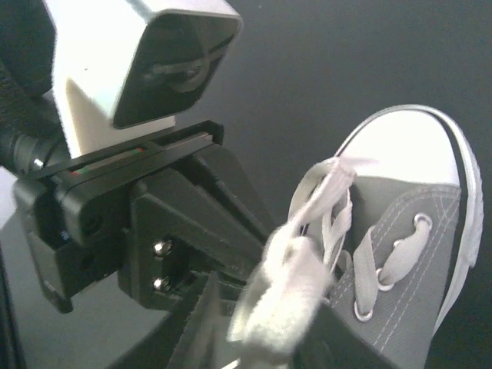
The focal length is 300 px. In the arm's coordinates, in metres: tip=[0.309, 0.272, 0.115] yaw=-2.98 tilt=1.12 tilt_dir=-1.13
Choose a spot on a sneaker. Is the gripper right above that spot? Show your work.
Sneaker: at (363, 270)
Going straight down, the gripper lands at: (344, 333)
Error right in the image ≈ 0.026 m
Error up in the image ≈ 0.017 m
Image right, in the arm's axes = (cos(yaw), sin(yaw)) = (cos(-2.98), sin(-2.98)) = (-0.987, -0.161)
Image up, in the arm's axes = (-sin(yaw), cos(yaw)) = (0.161, -0.987)
Move = error right × image right + error up × image up = 0.026 × (-0.987, -0.161) + 0.017 × (0.161, -0.987) = (-0.023, -0.021) m
Target = tip + move = (0.309, 0.272) + (-0.023, -0.021) = (0.286, 0.251) m
Length of the move = √((-0.023)² + (-0.021)²) = 0.031 m
Lined up (within 0.02 m)? 0.031 ≥ 0.02, so no
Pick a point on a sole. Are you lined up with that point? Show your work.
Sole: at (467, 255)
Going straight down, the gripper lands at: (344, 333)
Error right in the image ≈ 0.068 m
Error up in the image ≈ 0.024 m
Image right, in the arm's axes = (cos(yaw), sin(yaw)) = (cos(-2.98), sin(-2.98)) = (-0.987, -0.161)
Image up, in the arm's axes = (-sin(yaw), cos(yaw)) = (0.161, -0.987)
Move = error right × image right + error up × image up = 0.068 × (-0.987, -0.161) + 0.024 × (0.161, -0.987) = (-0.063, -0.035) m
Target = tip + move = (0.309, 0.272) + (-0.063, -0.035) = (0.246, 0.237) m
Length of the move = √((-0.063)² + (-0.035)²) = 0.072 m
Lined up (within 0.02 m)? 0.072 ≥ 0.02, so no
